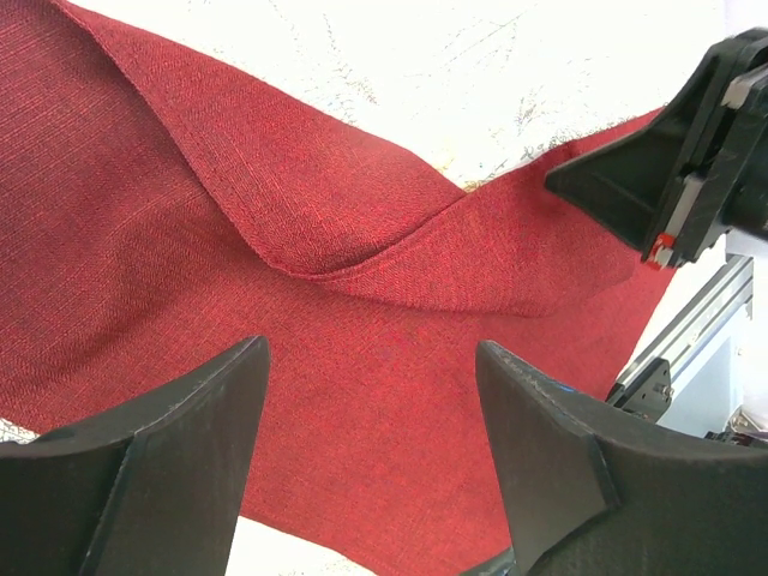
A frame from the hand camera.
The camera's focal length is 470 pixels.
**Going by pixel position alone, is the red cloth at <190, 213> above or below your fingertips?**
above

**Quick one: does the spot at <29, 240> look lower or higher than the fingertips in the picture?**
higher

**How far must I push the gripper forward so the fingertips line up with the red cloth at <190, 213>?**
approximately 7.2 centimeters

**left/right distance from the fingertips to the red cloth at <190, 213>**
left by 7.8 centimeters

